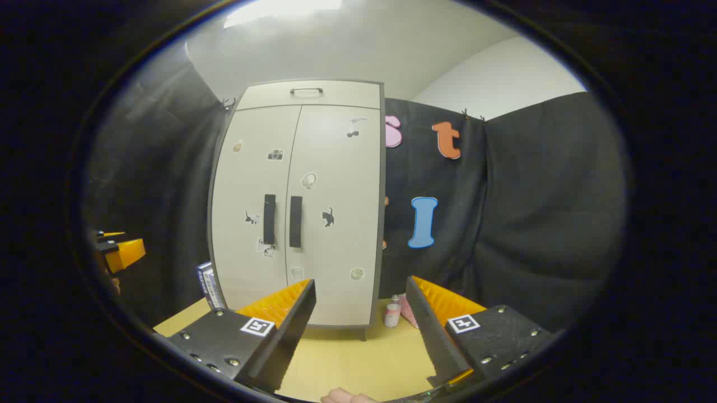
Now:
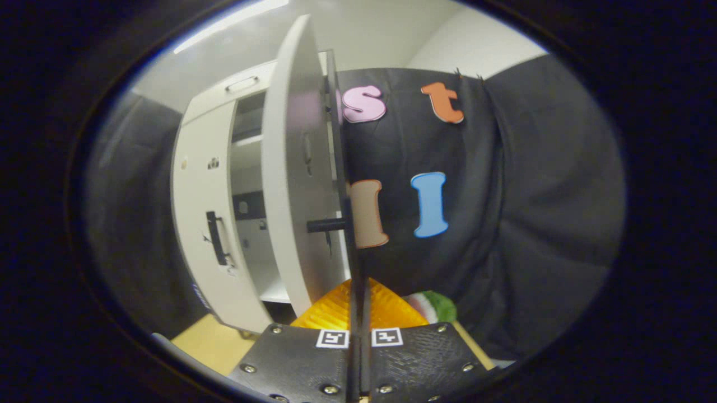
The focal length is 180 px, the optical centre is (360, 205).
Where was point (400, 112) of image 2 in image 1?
[412, 143]
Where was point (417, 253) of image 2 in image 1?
[407, 261]
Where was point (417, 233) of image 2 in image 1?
[409, 243]
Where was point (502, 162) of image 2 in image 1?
[485, 194]
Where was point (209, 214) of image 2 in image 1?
[269, 196]
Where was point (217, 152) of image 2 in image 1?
[280, 146]
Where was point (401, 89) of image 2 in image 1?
[417, 123]
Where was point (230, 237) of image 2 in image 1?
[280, 221]
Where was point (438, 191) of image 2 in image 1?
[431, 212]
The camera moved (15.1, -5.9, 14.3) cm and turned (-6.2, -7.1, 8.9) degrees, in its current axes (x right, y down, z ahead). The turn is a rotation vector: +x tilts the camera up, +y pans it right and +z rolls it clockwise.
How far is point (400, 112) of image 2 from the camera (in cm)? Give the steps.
Match in image 1: (412, 143)
Lens distortion: too large to triangulate
Depth ≈ 68.8 cm
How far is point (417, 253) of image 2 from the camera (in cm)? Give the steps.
Match in image 1: (407, 261)
Lens distortion: too large to triangulate
Depth ≈ 78.6 cm
